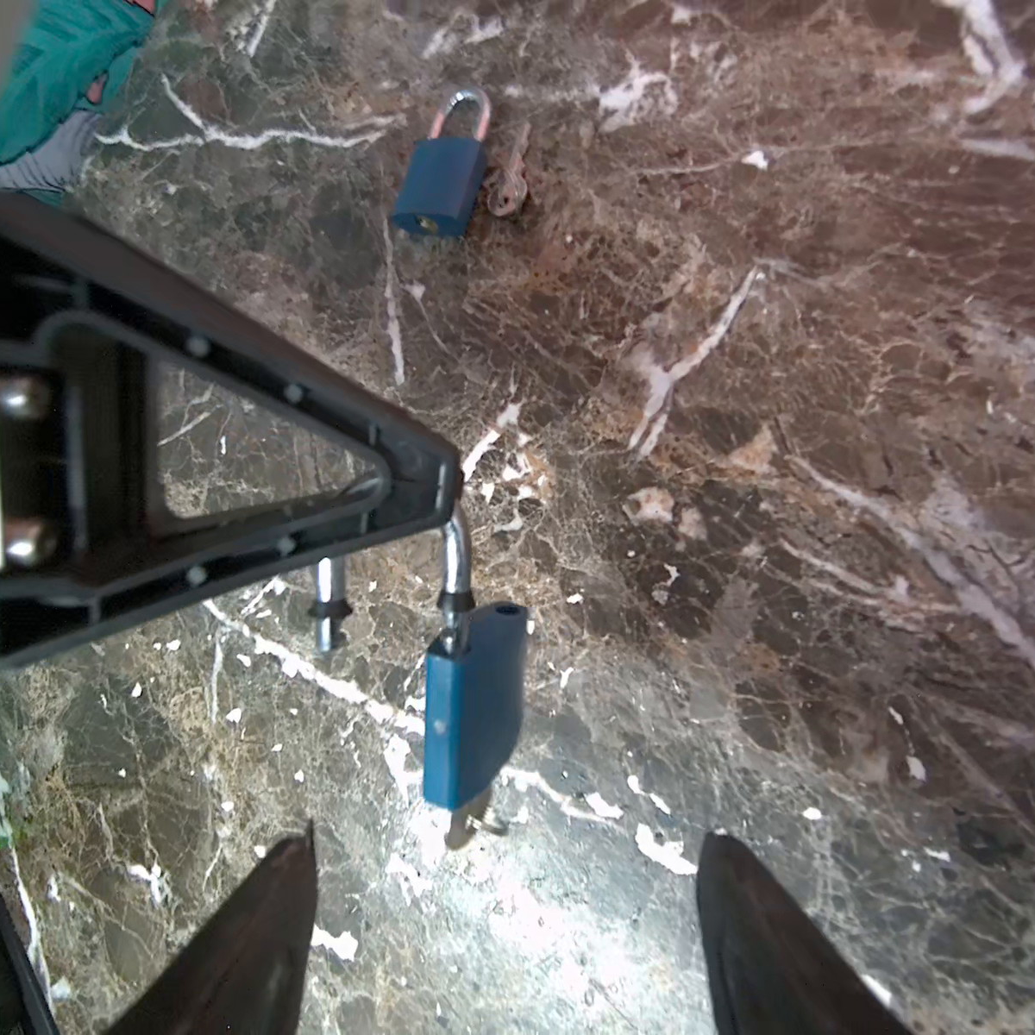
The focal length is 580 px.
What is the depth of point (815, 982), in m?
0.062
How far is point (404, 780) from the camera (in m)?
0.219
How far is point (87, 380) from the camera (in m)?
0.091
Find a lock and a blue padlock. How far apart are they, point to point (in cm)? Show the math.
Lock: at (448, 159), depth ≈ 25.2 cm
Blue padlock: at (477, 655), depth ≈ 12.7 cm
Offset across the image ≈ 17.8 cm
Depth offset = 25.2 - 12.7 = 12.5 cm
Total distance = √(offset across the image² + depth offset²) = √(17.8² + 12.5²) = 21.8 cm
